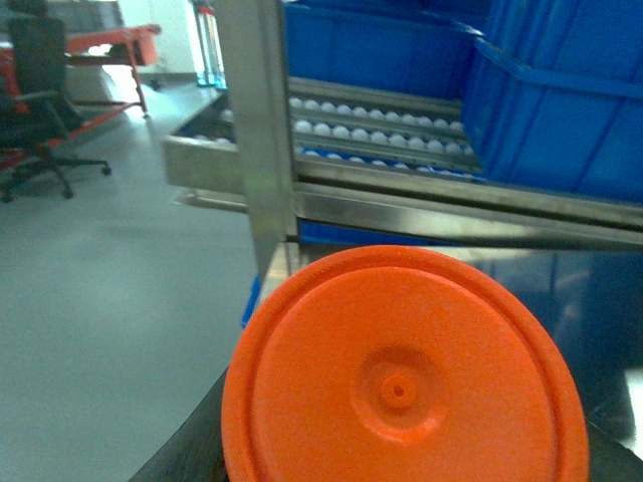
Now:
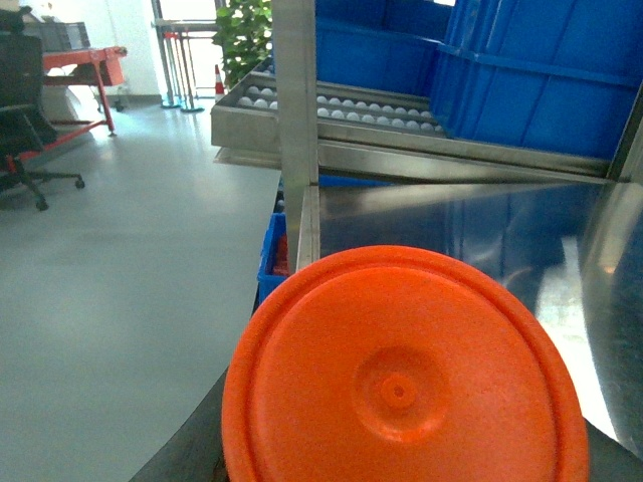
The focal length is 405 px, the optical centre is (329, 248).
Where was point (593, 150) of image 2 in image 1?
out of view
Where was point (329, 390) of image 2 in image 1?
moved
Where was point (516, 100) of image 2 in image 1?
[574, 130]
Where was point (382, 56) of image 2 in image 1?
[407, 51]
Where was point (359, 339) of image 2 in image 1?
moved
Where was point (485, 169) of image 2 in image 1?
[522, 228]
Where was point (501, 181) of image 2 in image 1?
[544, 242]
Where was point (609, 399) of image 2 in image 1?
out of view
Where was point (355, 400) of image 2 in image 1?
moved
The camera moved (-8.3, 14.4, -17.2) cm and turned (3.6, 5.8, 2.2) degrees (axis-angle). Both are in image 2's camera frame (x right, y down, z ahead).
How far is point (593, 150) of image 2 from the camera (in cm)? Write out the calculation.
Match in image 1: out of view, so can't triangulate
Depth by eye ~ 81.5 cm
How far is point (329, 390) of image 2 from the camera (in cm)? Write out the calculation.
Match in image 1: it moved, so can't triangulate
Depth by eye ~ 6.6 cm
